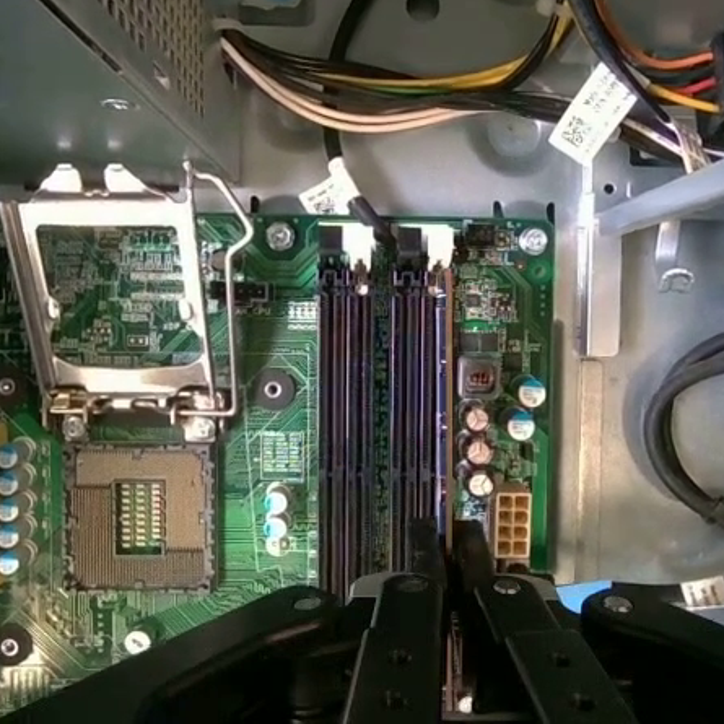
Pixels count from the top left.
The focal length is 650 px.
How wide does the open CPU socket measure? About 41 millimeters.
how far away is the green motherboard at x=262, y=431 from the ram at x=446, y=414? I get 53 millimeters.
